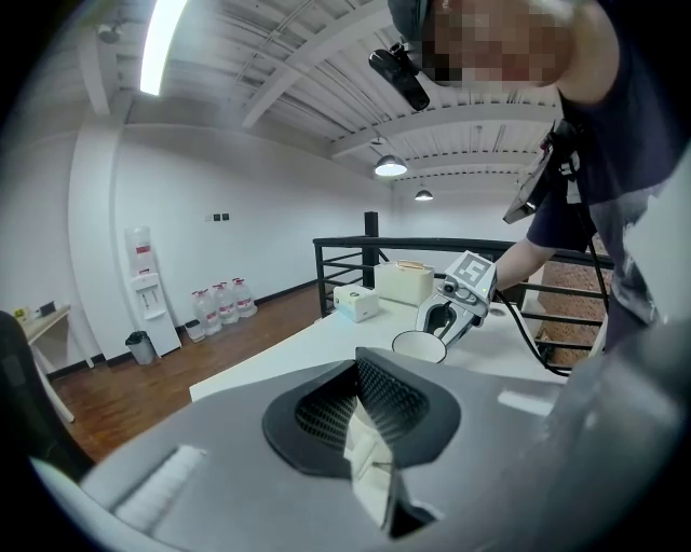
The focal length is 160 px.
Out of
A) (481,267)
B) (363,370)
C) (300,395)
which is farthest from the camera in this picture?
(481,267)

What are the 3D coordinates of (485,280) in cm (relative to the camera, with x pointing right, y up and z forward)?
(22.8, -2.5, 22.6)

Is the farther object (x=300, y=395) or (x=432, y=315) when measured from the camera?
(x=432, y=315)

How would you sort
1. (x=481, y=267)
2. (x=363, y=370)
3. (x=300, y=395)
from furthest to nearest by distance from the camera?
(x=481, y=267) → (x=363, y=370) → (x=300, y=395)

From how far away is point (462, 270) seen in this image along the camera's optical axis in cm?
25.5

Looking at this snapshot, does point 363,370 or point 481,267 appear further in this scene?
point 481,267

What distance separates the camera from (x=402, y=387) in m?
0.062

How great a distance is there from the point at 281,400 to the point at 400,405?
0.055 m

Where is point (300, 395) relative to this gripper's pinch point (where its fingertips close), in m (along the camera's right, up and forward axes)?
(-0.029, -0.002, -0.053)

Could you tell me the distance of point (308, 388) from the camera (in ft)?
0.203

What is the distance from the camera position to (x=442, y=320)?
0.926 feet

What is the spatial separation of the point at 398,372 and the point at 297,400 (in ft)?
0.157

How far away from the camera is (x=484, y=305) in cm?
22.3

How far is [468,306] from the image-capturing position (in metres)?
0.236

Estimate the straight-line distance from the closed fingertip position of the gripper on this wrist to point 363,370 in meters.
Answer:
0.025

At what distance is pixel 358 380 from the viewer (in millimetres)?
91

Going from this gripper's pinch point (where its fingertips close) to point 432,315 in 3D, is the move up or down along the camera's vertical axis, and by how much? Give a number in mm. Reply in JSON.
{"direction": "down", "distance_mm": 41}

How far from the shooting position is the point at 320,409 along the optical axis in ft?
0.205

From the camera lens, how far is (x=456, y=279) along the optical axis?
25.5 centimetres

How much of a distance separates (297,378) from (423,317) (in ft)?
0.851

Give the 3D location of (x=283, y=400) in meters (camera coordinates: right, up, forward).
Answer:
(-0.027, -0.055, 0.052)

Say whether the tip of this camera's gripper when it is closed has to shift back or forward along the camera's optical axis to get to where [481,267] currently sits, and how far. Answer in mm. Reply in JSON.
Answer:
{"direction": "forward", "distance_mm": 127}

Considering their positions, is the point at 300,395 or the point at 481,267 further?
the point at 481,267

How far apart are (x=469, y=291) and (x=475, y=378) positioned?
0.235 meters

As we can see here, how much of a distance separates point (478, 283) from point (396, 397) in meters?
0.258

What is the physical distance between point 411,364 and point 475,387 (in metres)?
0.033

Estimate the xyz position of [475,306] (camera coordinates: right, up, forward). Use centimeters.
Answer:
(21.2, -6.8, 22.9)
